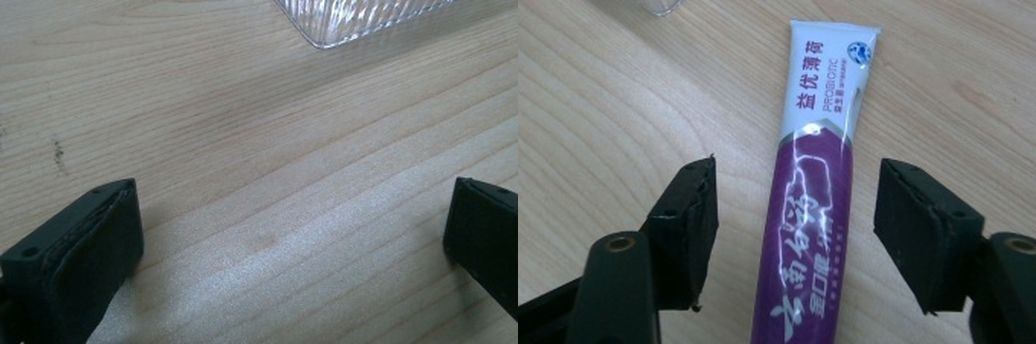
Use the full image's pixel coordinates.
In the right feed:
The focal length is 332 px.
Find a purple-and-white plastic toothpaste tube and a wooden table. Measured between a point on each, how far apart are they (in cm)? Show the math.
Purple-and-white plastic toothpaste tube: at (812, 207), depth: about 13.2 cm
Wooden table: at (561, 116), depth: about 17.0 cm
Offset in the image plane: about 13.2 cm
Depth offset = 17.0 - 13.2 = 3.8 cm
Distance = sqrt(offset in the image plane^2 + depth offset^2) = sqrt(13.2^2 + 3.8^2) = 13.7 cm
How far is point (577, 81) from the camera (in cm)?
17.6
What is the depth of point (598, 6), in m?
0.189
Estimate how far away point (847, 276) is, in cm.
14.5
